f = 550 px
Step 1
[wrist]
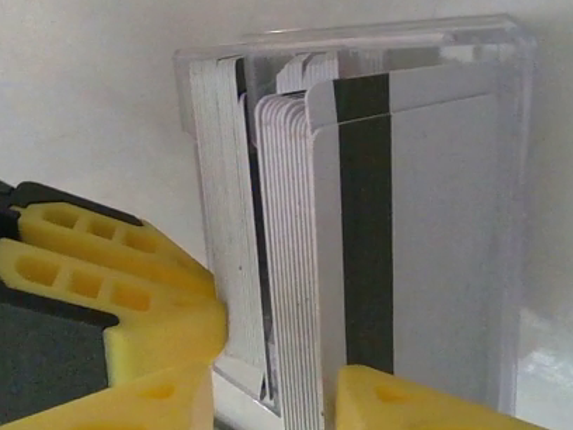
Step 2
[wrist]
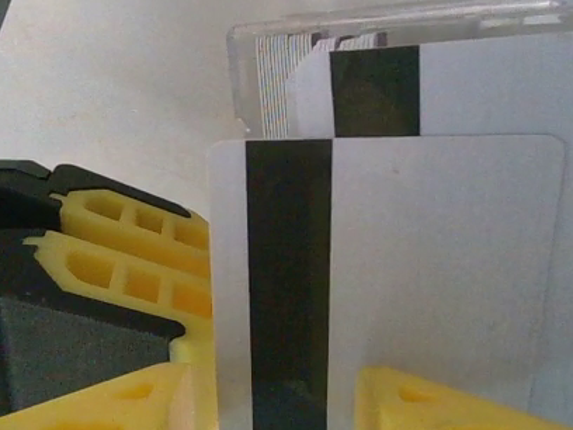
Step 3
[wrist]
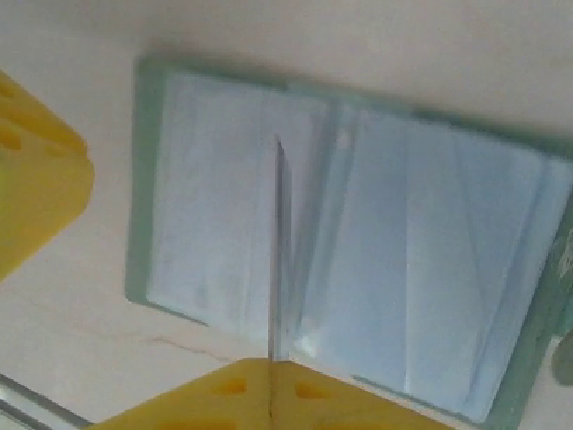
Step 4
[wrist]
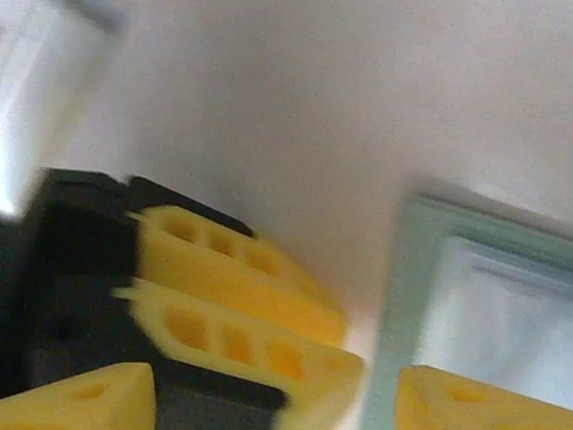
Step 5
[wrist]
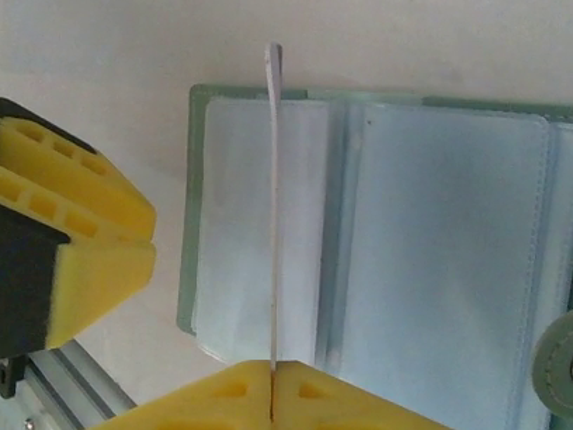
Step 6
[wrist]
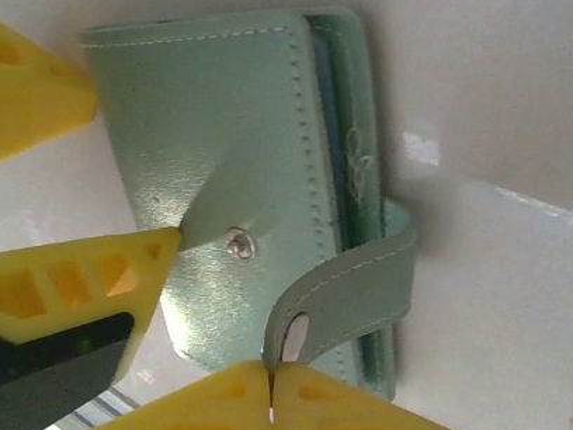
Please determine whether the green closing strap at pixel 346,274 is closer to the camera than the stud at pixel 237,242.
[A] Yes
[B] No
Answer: A
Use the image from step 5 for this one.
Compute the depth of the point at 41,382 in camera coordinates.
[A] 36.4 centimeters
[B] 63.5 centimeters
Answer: A
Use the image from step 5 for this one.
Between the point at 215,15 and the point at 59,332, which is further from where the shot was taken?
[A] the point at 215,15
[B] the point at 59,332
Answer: A
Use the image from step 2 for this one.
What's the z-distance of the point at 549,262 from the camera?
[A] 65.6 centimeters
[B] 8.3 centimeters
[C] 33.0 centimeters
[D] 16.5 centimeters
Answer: B
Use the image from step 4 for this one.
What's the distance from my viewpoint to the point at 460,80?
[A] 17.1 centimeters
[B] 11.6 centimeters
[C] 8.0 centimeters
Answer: B
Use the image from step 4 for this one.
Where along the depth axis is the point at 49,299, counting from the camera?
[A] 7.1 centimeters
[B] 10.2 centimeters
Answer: B
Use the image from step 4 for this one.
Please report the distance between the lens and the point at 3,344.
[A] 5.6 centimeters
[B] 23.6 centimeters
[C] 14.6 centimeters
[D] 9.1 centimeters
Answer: D
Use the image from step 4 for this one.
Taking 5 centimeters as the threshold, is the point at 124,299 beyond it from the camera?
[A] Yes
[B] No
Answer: A
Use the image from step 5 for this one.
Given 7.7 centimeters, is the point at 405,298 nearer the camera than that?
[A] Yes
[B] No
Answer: B
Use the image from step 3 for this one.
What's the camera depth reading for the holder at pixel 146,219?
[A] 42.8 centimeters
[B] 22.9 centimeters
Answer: B
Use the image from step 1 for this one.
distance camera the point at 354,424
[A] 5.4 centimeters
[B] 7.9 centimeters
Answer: B
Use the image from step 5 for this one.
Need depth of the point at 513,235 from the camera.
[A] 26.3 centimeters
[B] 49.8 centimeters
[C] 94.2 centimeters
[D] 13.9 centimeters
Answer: D
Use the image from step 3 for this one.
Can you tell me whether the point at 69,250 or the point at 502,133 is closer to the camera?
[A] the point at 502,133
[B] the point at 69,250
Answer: A
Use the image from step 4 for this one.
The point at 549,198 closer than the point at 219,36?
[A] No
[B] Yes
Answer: B
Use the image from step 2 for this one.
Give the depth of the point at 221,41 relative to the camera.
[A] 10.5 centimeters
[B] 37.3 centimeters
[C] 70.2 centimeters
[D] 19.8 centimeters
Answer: D
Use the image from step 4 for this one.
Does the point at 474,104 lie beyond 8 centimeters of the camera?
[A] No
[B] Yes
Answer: B
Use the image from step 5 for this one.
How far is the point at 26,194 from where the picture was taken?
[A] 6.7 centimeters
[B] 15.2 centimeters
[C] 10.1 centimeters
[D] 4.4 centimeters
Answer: B
